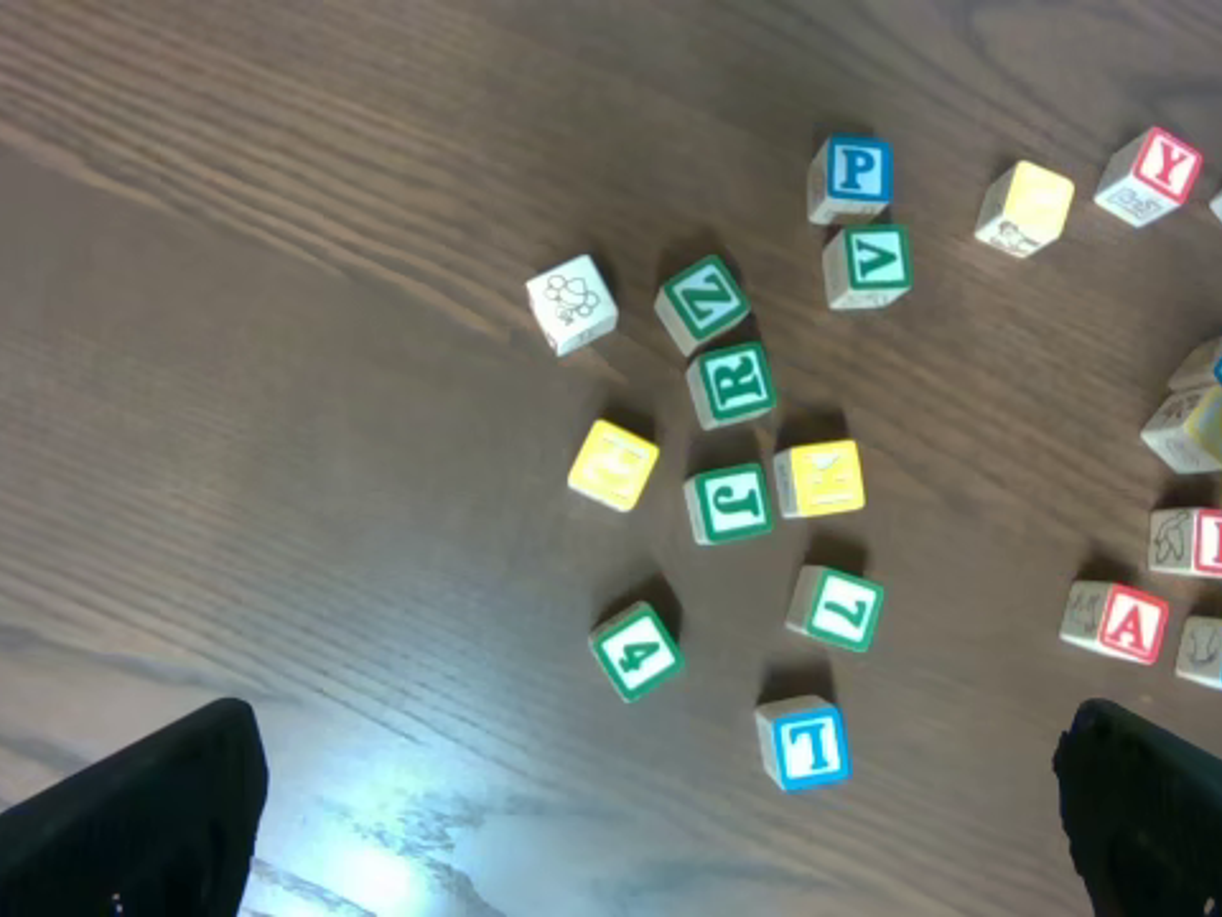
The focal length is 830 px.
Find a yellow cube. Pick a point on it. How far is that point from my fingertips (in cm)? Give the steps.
Where the fingertips would meet: at (646, 751), depth ~ 9.5 cm
Yellow cube: at (617, 457), depth ~ 35.1 cm
Forward = object depth - fingertip depth = 35.1 - 9.5 = 25.6 cm
Right of the fingertips ~ -1.5 cm
Down from the fingertips ~ -3.4 cm
Total distance = sqrt(forward**2 + right**2 + down**2) = sqrt(25.6**2 + (-1.5)**2 + (-3.4)**2) = 25.9 cm
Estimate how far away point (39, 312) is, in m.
0.358
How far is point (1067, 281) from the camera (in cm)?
41.6
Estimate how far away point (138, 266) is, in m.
0.365
